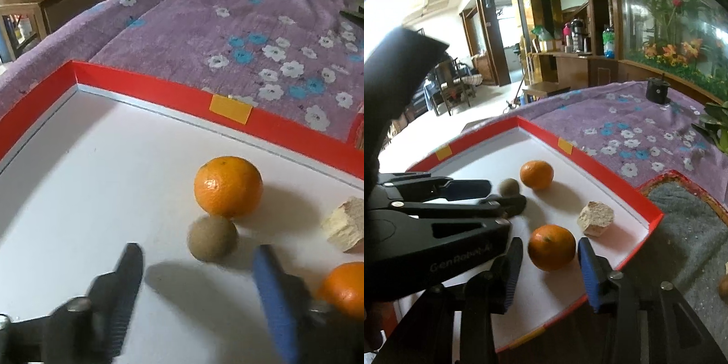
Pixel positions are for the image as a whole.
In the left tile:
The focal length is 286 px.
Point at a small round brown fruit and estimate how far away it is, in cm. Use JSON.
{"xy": [213, 238], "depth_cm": 12.3}
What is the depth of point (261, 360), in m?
0.108
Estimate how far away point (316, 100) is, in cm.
21.9
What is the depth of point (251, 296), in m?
0.125
